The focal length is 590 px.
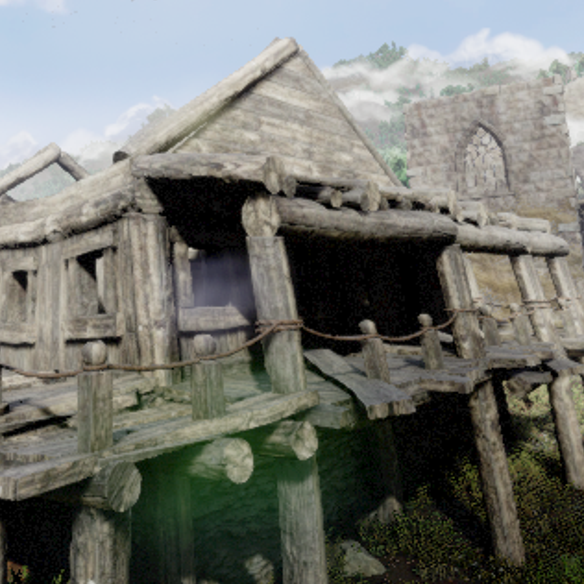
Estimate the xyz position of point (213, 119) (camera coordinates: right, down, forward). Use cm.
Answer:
(-132, -292, 959)

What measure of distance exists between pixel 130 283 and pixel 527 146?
21127mm

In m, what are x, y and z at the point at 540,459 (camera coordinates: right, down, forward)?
(5.13, 3.39, 14.31)

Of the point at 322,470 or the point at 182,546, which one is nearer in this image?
the point at 182,546

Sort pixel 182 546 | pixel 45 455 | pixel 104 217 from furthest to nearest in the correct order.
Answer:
pixel 104 217 → pixel 182 546 → pixel 45 455

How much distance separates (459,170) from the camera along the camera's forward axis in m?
25.7

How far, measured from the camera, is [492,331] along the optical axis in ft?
36.4

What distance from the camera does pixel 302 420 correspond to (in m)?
6.19

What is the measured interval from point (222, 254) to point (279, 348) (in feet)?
9.96

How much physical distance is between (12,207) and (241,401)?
6736mm

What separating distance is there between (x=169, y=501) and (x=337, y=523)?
3.80 m

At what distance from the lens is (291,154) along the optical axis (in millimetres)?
11189

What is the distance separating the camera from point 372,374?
25.0 ft

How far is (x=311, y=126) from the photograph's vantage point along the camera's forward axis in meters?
11.8

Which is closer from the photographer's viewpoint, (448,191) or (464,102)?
(448,191)

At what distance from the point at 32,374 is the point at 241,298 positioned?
14.0ft

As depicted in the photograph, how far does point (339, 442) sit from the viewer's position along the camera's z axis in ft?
34.6

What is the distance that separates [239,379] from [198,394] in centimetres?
295

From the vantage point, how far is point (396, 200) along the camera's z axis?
9.31 m

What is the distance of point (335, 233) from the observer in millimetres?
7537

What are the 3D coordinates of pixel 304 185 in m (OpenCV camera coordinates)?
(0.15, -1.50, 8.19)

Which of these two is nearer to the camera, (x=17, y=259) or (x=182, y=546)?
(x=182, y=546)

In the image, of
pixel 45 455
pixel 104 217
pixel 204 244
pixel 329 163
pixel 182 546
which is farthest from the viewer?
pixel 329 163
